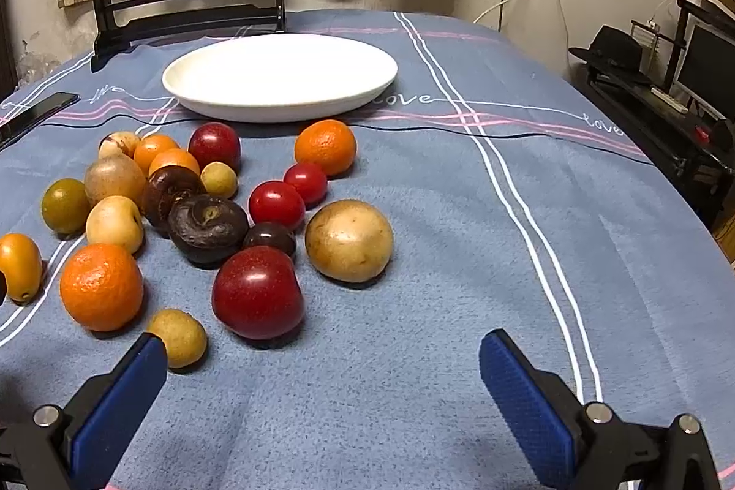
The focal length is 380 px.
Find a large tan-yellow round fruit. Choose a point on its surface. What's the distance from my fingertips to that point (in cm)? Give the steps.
Where the fingertips would meet: at (327, 330), depth ≈ 12.9 cm
Large tan-yellow round fruit: at (350, 241), depth ≈ 18.4 cm
Forward = object depth - fingertip depth = 18.4 - 12.9 = 5.5 cm
Right of the fingertips ≈ 1.1 cm
Down from the fingertips ≈ -3.0 cm
Distance = √(forward² + right² + down²) = √(5.5² + 1.1² + (-3.0)²) = 6.4 cm
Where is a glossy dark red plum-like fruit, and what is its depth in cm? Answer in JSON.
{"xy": [258, 293], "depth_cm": 15.0}
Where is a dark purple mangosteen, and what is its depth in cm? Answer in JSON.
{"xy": [209, 227], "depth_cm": 19.9}
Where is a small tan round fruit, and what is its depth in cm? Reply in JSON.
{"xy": [178, 335], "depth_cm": 14.9}
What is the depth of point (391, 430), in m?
0.135
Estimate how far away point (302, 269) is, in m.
0.202
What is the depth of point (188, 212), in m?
0.204
